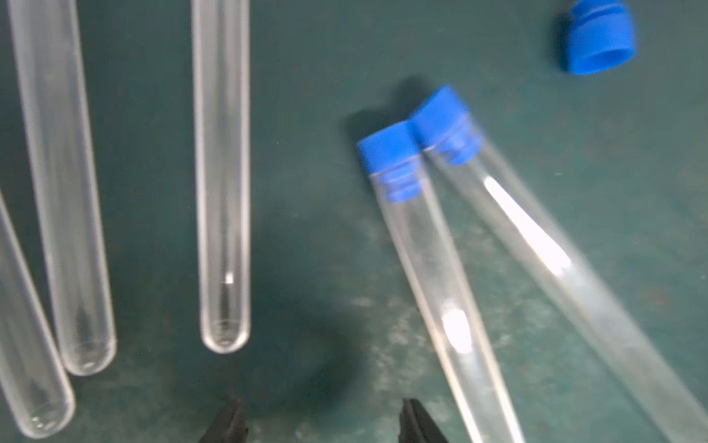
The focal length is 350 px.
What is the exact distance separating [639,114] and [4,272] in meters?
0.205

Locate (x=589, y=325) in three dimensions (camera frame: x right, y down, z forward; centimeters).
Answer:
(8.0, 3.4, 12.6)

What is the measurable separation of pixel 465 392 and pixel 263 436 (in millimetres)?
68

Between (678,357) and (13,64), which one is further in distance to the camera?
(678,357)

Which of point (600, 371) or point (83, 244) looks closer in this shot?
point (83, 244)

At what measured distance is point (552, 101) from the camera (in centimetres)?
12.0

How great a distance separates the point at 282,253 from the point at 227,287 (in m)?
0.020

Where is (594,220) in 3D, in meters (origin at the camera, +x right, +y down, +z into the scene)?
(0.080, 0.000, 0.124)

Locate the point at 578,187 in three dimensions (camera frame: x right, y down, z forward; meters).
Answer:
(0.074, -0.010, 0.123)

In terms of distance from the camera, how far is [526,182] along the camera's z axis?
0.119 metres

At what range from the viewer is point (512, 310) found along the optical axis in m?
0.121

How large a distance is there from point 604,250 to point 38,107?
0.599ft

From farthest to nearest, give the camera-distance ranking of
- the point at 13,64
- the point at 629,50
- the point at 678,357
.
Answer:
the point at 678,357, the point at 629,50, the point at 13,64

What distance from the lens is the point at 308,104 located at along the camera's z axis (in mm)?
106

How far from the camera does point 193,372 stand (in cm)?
10.3

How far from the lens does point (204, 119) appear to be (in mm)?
100

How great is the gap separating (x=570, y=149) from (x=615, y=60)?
2.7 cm

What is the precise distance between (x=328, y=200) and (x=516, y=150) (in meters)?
0.063

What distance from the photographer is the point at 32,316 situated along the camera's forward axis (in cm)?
9.3

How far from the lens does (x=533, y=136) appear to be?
0.119 metres

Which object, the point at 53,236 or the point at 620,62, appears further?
the point at 620,62

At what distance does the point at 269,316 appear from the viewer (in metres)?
0.106

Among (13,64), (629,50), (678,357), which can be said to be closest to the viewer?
(13,64)
